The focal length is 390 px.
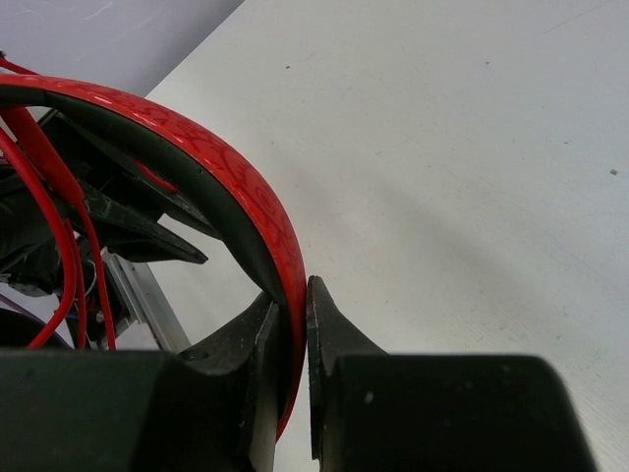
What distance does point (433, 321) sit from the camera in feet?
1.319

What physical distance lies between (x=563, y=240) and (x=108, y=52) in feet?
2.599

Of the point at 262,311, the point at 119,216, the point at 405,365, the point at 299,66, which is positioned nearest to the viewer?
the point at 405,365

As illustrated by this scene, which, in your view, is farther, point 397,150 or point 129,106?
point 397,150

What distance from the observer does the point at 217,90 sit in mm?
683

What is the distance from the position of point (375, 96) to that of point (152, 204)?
1.261 ft

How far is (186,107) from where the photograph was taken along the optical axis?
70.0 centimetres

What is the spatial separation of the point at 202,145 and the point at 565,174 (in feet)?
1.382

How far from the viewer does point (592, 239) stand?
0.374 meters

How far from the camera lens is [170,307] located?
1.775 ft

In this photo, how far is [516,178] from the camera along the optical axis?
1.394ft

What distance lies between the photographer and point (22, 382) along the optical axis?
31 mm

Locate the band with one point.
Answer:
(251,206)

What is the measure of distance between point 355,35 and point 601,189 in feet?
1.368

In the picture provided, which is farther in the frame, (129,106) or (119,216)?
(119,216)

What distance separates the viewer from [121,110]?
0.360 ft

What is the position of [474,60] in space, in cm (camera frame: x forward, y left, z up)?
(50.4, -21.1, 24.0)

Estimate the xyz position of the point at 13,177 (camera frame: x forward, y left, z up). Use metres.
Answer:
(0.243, 0.192, 0.041)
